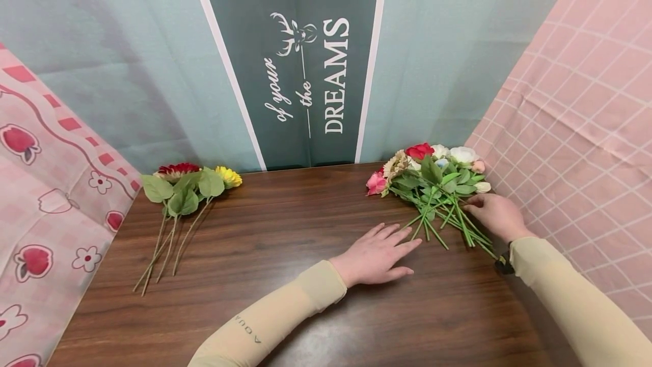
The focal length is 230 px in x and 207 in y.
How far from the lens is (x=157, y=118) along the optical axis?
545 mm

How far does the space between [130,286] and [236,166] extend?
15.63 inches

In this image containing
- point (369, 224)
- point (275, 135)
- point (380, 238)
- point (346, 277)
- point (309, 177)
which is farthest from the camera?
point (309, 177)

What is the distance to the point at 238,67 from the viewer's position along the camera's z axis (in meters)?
0.50

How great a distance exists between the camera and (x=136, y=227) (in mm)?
595

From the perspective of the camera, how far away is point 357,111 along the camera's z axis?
0.60 metres

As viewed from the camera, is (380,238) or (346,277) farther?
(380,238)

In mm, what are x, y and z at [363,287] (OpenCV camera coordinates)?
(87, 234, 479)

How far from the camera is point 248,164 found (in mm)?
711

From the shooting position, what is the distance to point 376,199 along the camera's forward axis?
25.11 inches

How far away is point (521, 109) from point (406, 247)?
0.46 m

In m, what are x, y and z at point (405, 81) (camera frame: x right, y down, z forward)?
(0.201, -0.268, 0.557)

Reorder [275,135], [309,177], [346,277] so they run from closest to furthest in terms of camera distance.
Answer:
[346,277]
[275,135]
[309,177]

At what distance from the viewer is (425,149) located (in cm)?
66.0

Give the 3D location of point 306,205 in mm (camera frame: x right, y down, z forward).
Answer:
(-38, 64, 629)

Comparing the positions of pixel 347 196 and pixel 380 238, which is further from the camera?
pixel 347 196

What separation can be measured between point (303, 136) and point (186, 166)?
1.015 ft

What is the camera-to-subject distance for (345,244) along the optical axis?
1.816ft

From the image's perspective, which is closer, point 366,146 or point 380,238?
point 380,238

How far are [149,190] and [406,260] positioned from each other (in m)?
0.67

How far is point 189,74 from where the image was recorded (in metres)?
0.48

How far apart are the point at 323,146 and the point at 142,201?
0.53 metres

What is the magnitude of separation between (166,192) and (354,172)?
52.9cm
